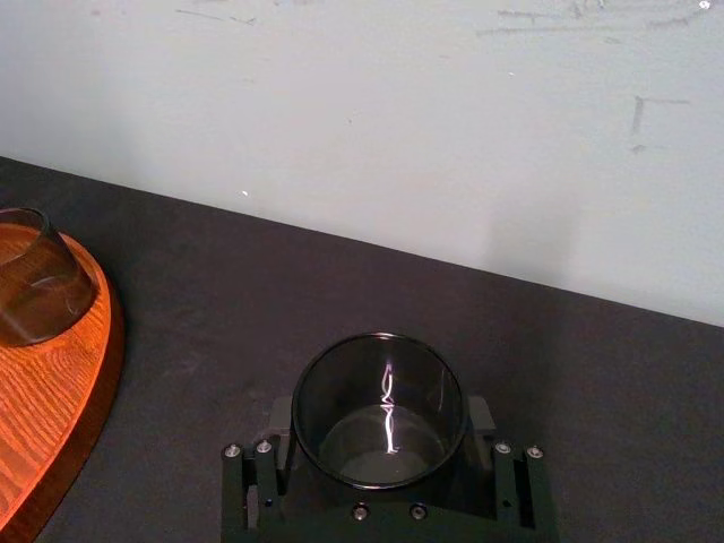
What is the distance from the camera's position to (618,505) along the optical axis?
0.195 metres

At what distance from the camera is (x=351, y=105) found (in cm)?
27.6

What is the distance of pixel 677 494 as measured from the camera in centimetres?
19.7

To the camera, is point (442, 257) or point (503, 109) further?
point (442, 257)

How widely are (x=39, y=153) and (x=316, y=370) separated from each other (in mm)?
444

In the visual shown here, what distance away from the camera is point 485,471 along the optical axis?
15.2 centimetres

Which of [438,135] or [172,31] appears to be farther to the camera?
[172,31]

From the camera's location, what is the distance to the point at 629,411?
0.227m

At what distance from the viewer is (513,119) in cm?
24.3

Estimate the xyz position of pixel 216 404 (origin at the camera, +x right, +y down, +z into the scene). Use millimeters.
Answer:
(-81, 69, 244)

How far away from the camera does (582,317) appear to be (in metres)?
0.274

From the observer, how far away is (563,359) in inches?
9.95

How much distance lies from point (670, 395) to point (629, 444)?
0.041 meters

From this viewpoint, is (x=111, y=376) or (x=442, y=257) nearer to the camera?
(x=111, y=376)

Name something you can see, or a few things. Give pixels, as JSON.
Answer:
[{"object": "glass", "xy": [379, 390]}]

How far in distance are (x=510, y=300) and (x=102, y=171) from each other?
15.49 inches

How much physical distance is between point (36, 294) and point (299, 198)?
7.11 inches

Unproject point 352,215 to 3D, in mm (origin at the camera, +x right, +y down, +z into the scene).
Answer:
(-9, -47, 332)
